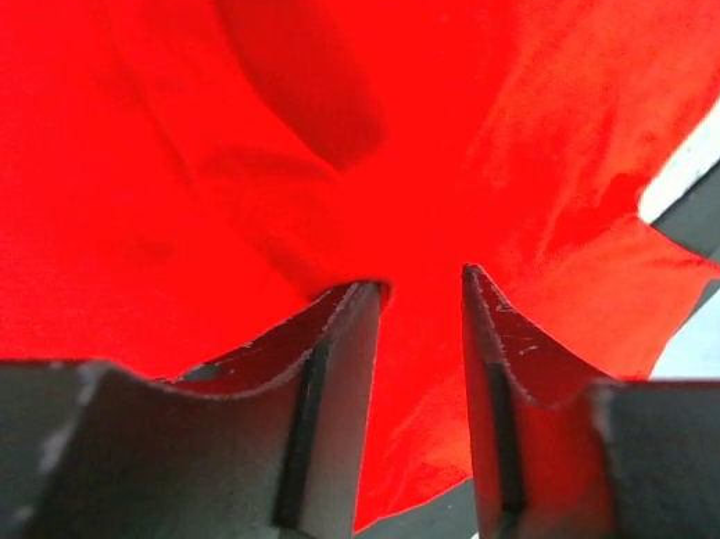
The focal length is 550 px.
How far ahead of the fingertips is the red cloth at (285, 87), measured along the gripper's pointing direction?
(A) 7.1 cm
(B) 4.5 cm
B
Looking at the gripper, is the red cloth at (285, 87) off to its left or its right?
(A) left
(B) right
A
